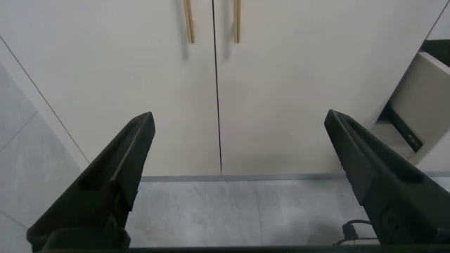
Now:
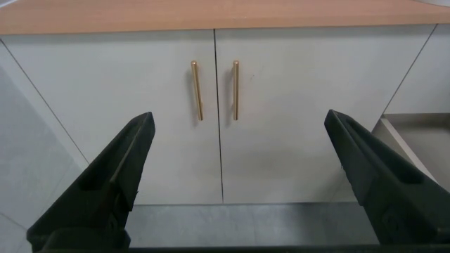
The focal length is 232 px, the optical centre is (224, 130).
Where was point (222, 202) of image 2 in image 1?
[220, 173]
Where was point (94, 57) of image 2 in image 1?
out of view
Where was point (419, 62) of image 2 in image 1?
out of view
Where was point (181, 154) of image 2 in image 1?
[168, 102]
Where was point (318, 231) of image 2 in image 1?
[332, 208]
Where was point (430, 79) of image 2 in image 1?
out of view
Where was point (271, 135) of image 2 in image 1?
[280, 73]
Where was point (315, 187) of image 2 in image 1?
[330, 152]
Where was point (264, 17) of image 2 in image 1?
out of view
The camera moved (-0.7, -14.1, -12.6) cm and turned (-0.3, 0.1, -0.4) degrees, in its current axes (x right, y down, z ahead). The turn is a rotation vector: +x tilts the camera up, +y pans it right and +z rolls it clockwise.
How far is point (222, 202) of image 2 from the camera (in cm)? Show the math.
Match in image 1: (220, 173)
Lens distortion: small
Without the rotation = (220, 173) rotated by (0.3, -0.1, 0.4) degrees = (219, 172)
Disparity in y = 172 − 202 = -30 px
Pixels from centre = 172 − 130 = 42 px
Depth = (focal length × move down − pixels from centre × move ahead) ÷ disparity = (232 × (-14.1) − 42 × (-12.6)) ÷ (-30) = (-3271.2 − (-529.2)) ÷ (-30) = -2742 ÷ (-30) = 91.4 cm
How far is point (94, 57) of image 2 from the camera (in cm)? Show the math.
Match in image 1: out of view, so can't triangulate
Depth ≈ 45.5 cm
